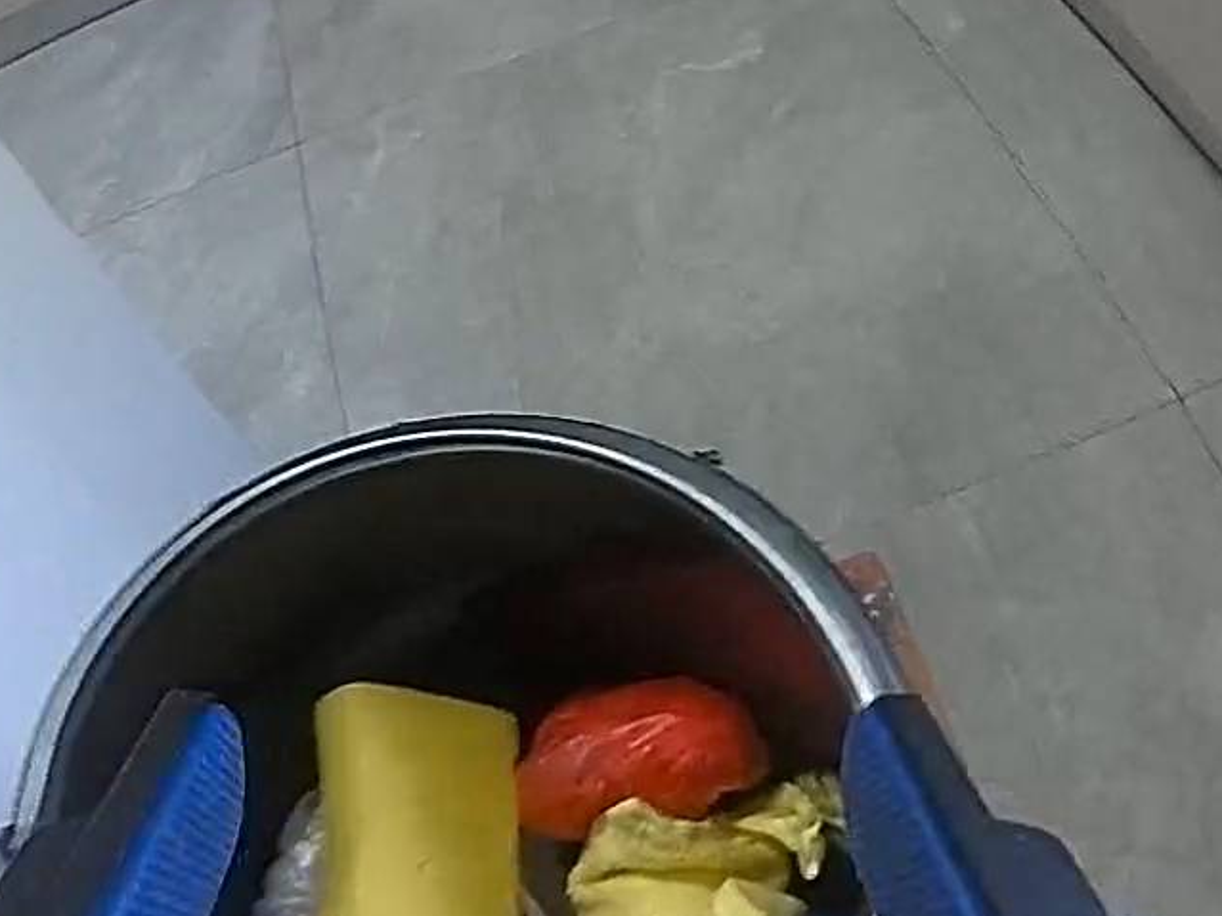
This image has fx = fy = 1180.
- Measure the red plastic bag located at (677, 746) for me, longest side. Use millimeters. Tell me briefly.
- Looks like 80 mm.
